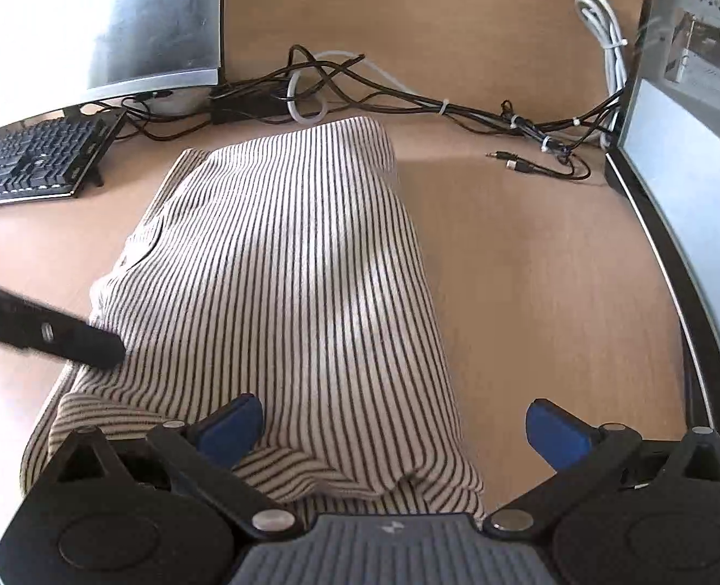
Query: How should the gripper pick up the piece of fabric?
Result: Pinch a fold and lift gently
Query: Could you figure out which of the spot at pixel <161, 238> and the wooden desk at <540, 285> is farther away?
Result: The wooden desk at <540, 285>.
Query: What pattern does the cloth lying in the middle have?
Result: Striped
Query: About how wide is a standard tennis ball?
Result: A standard tennis ball is about 6.7 centimetres across.
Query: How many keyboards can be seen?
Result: Just one
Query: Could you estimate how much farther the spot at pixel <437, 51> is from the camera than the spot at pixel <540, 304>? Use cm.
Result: 17.5 cm.
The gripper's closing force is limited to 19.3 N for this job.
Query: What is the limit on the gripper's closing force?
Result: 19.3 N
